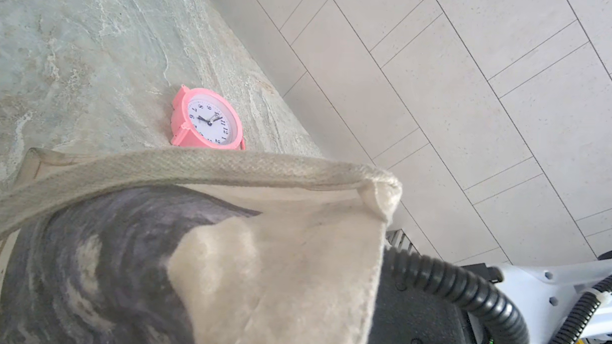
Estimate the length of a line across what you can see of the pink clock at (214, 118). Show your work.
Physical span ≈ 10.9 cm
Edge pixels: (172, 115), (239, 120)
Span in the image = sqrt((239 - 172)^2 + (120 - 115)^2) = 67 px
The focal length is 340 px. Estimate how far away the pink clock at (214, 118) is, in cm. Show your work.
Depth = focal length * physical span / span in the image = 340 * 10.9 / 67 = 55.3 cm
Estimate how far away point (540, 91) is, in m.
0.56
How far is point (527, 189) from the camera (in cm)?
63.9
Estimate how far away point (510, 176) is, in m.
0.64
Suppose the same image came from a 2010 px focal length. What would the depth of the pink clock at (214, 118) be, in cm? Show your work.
Depth = focal length * physical span / span in the image = 2010 * 10.9 / 67 = 327.0 cm
